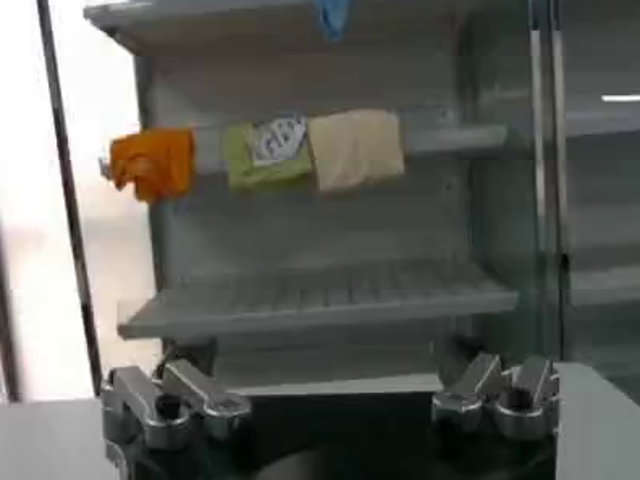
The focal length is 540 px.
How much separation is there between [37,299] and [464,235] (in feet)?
4.822

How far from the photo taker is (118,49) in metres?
1.703

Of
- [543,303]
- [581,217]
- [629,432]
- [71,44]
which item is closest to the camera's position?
[629,432]

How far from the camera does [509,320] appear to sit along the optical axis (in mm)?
1331

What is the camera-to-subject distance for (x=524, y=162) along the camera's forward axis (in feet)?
3.589

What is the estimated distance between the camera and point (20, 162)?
181.4 centimetres

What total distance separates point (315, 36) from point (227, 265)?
2.266ft

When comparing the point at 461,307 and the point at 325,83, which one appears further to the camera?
the point at 325,83

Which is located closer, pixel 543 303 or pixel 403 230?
pixel 543 303

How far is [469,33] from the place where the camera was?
1399mm

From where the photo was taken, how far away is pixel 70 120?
1.759 meters

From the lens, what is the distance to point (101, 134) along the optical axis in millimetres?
1755

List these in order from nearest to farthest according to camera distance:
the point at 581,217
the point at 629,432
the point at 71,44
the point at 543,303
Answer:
the point at 629,432 → the point at 543,303 → the point at 581,217 → the point at 71,44

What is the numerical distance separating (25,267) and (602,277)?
1.806m

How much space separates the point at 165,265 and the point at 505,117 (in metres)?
1.017

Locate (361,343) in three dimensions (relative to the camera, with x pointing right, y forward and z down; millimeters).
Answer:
(119, 1566, 300)

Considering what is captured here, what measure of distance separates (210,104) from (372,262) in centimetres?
65.7

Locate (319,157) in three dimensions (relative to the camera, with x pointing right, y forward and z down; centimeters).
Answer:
(-0.3, 114.8, -17.6)

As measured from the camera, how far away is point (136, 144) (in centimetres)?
116.3

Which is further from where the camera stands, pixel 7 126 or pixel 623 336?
pixel 7 126

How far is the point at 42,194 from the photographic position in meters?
1.821

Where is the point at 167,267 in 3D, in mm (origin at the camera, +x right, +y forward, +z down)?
(-455, 1586, 81)

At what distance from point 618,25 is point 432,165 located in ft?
2.064
